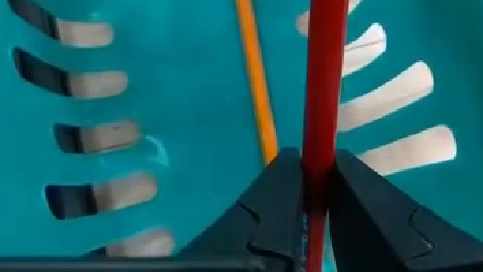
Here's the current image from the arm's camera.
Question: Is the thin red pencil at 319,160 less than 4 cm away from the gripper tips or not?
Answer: Yes

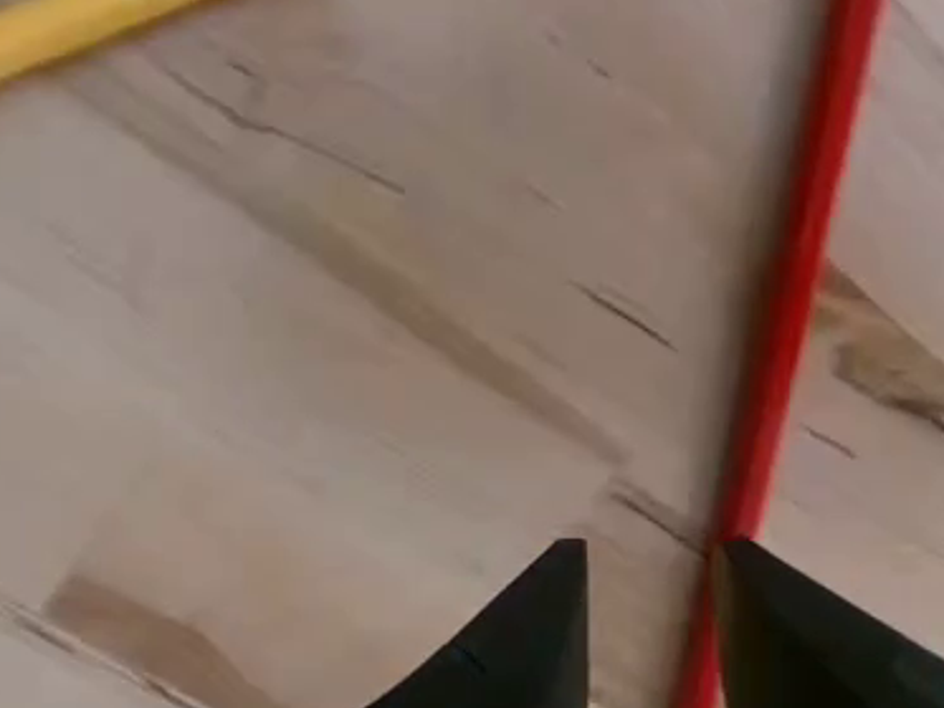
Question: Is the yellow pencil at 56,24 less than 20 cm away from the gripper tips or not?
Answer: Yes

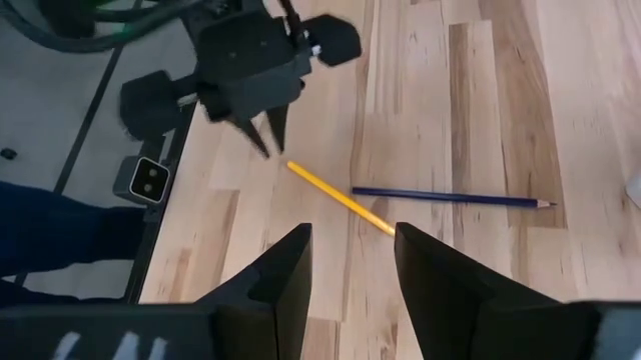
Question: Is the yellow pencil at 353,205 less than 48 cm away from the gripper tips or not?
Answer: Yes

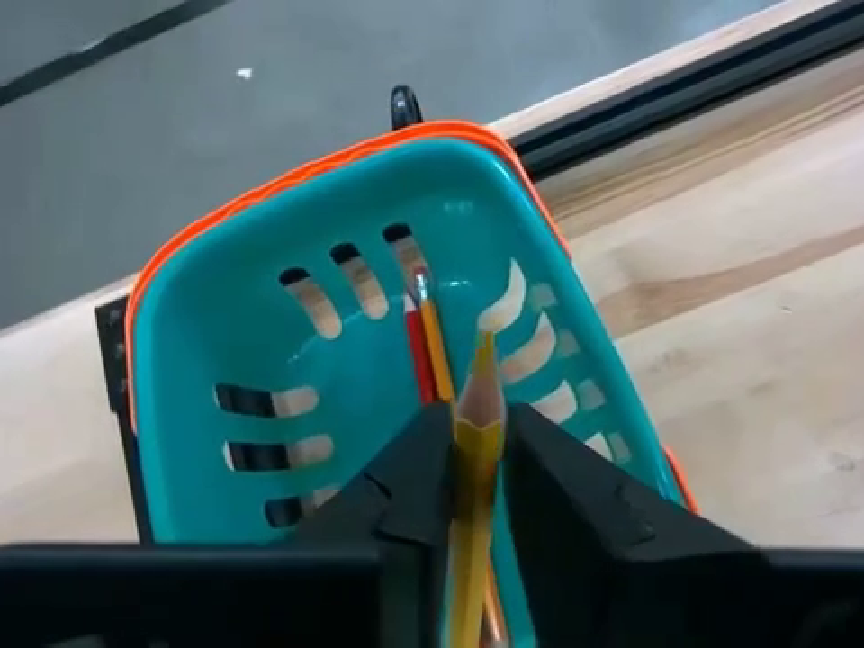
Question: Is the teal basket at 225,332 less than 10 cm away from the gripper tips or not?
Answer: No

